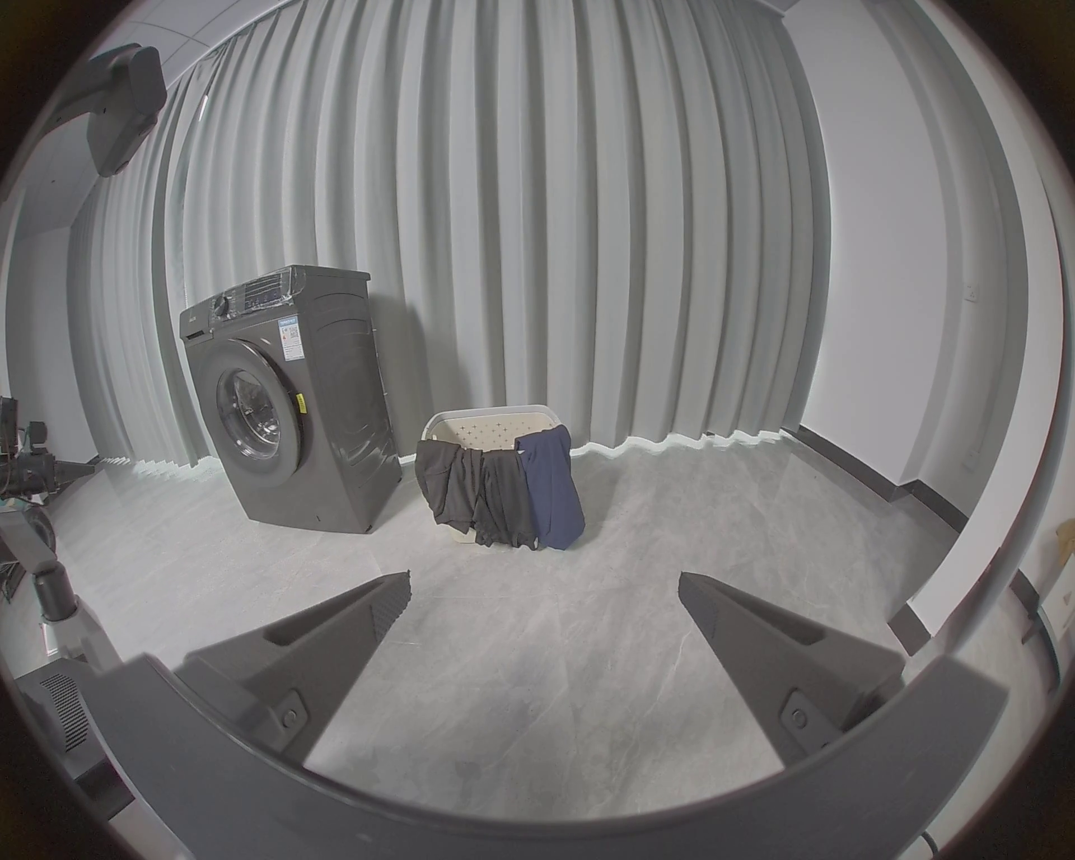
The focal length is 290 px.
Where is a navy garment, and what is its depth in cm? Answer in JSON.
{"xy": [552, 489], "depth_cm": 74.7}
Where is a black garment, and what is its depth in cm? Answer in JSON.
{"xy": [472, 489], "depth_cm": 72.2}
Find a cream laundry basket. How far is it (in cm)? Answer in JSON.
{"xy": [489, 428], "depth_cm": 97.4}
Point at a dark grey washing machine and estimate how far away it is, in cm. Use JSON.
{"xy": [294, 391], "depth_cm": 65.1}
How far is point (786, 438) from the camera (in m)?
1.470
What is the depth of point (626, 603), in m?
0.657
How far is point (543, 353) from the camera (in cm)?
122.7
